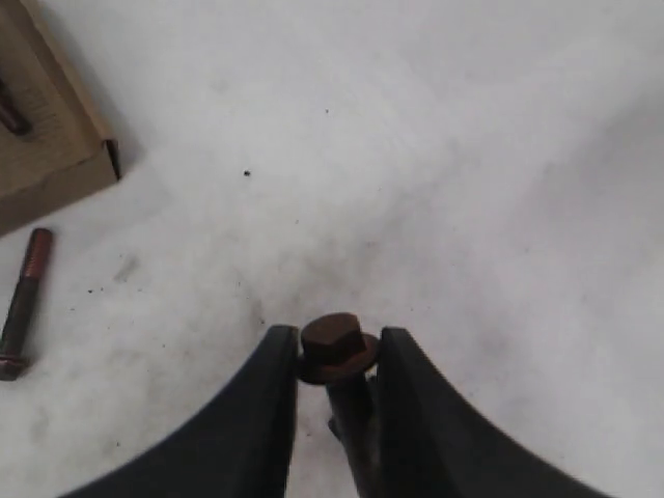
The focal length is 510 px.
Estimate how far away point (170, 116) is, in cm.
27.8
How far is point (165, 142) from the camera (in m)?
0.274
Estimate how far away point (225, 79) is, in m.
0.292
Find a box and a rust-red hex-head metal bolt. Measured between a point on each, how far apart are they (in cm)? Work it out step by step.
Box: at (35, 182), depth ≈ 22.3 cm
Rust-red hex-head metal bolt: at (24, 301), depth ≈ 23.3 cm
Difference in the image plane ≈ 5.4 cm
Depth difference = 23.3 - 22.3 = 1.0 cm
Distance = sqrt(difference in the image plane^2 + depth difference^2) = sqrt(5.4^2 + 1.0^2) = 5.5 cm
